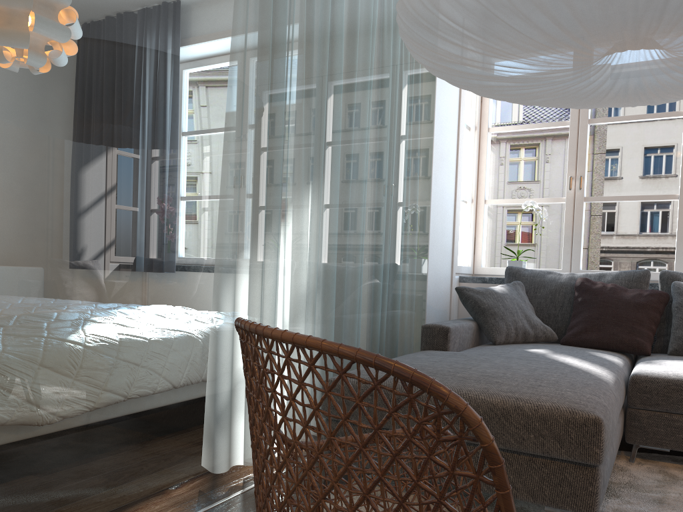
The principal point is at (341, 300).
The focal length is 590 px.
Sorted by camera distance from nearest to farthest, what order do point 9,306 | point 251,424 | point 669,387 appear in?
point 251,424, point 9,306, point 669,387

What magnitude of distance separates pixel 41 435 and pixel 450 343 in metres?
1.99

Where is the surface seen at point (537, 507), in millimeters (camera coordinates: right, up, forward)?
(681, -717, 2045)

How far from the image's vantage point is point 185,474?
185 centimetres

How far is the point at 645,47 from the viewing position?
1.65m

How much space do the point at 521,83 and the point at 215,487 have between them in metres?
1.70

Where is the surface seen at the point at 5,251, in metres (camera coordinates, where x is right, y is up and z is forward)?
(-0.75, 0.11, 1.31)

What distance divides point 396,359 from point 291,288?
0.59 metres

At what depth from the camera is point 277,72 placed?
2.15 meters

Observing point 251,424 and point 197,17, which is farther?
point 197,17

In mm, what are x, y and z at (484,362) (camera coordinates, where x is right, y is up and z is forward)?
(602, -261, 2483)

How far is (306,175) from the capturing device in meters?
2.36

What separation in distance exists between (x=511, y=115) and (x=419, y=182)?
203 ft

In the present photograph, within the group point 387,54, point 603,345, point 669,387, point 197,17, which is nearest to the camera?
point 197,17

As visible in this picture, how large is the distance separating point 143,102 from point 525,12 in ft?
3.41

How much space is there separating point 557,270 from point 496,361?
1903mm

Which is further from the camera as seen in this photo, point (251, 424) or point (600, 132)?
point (600, 132)

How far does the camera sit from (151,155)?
1.66 m

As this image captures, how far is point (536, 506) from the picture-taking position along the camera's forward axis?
205cm

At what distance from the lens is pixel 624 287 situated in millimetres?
3325

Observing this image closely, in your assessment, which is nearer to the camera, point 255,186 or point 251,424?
point 251,424

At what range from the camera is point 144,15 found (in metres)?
1.61

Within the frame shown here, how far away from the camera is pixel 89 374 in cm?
152
